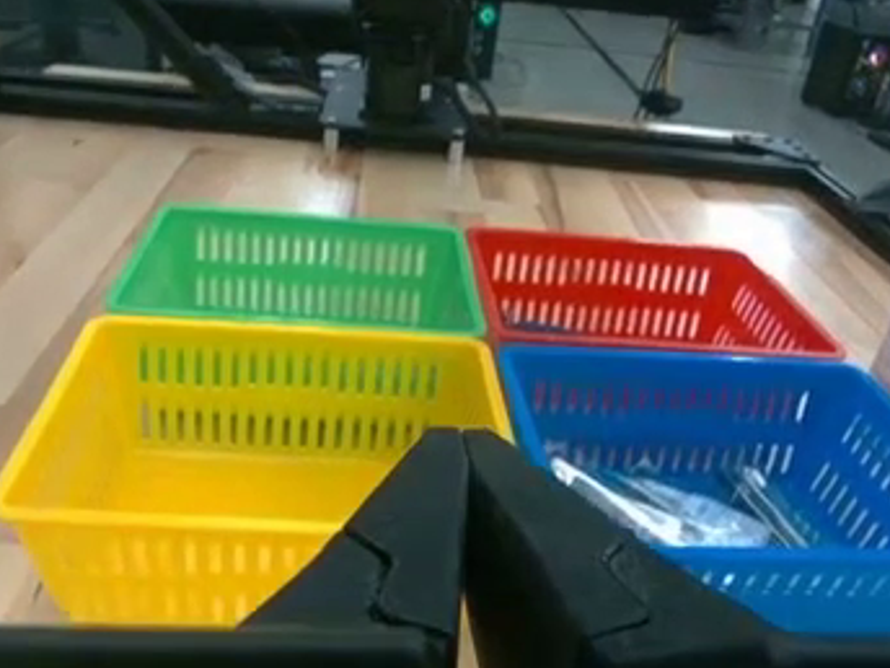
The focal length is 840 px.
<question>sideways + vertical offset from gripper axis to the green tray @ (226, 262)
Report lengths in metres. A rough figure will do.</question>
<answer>left by 0.10 m and down by 0.07 m</answer>
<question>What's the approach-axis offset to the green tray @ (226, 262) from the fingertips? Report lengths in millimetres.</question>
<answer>316 mm</answer>
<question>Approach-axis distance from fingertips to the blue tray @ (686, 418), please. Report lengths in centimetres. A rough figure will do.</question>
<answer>21 cm</answer>
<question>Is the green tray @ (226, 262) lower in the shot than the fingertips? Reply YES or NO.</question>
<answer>NO</answer>
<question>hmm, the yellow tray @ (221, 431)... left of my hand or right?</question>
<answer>left</answer>
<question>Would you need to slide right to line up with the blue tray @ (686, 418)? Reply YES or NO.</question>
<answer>YES</answer>
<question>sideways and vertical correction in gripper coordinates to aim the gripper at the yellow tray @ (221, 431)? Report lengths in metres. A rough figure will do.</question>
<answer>left by 0.08 m and down by 0.11 m</answer>
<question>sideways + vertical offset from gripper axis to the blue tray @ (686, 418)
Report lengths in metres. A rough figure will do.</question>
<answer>right by 0.11 m and down by 0.10 m</answer>
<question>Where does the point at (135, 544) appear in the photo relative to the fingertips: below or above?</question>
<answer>below</answer>
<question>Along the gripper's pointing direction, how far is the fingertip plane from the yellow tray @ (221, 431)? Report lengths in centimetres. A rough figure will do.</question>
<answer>20 cm</answer>
